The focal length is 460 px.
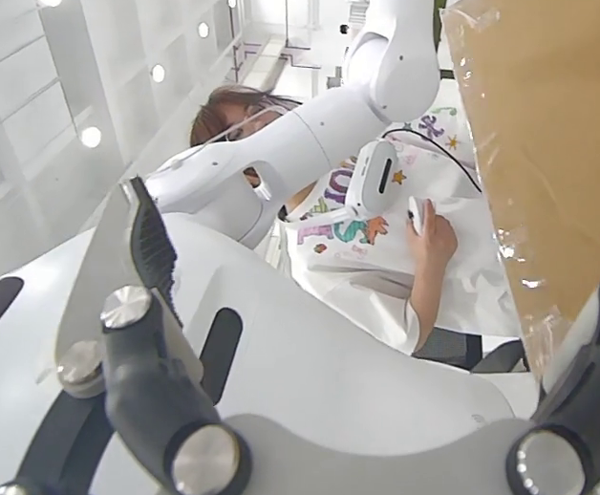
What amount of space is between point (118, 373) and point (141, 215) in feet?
0.15

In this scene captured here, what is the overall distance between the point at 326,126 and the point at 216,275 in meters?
0.25

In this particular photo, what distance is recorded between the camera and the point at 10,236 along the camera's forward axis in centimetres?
519.9

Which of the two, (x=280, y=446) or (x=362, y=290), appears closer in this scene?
(x=280, y=446)

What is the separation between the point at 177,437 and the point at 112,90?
6.41 m

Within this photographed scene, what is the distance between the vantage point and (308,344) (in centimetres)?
36.5

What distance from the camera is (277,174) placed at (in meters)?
0.54

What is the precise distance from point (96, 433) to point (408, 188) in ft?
2.79

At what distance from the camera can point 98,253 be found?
111mm

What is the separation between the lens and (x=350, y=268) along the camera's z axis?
943mm

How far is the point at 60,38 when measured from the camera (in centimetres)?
506.3

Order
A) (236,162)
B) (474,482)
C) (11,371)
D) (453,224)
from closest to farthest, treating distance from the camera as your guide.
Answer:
(474,482) < (11,371) < (236,162) < (453,224)

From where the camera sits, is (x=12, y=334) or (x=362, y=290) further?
(x=362, y=290)

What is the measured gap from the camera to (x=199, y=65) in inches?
277.98

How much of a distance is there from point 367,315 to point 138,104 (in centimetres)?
609.0

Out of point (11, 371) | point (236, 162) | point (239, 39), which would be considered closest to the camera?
point (11, 371)

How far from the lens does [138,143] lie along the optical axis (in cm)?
640.8

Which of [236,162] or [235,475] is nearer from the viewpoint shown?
[235,475]

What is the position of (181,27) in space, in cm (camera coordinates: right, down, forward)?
(-177.6, -313.3, 650.7)

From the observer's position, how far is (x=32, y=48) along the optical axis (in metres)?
4.84

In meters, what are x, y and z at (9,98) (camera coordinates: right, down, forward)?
(-2.850, -1.452, 4.778)

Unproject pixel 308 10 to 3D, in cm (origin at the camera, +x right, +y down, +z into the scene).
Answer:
(1.9, -377.0, 694.1)

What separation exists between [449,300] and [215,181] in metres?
0.57
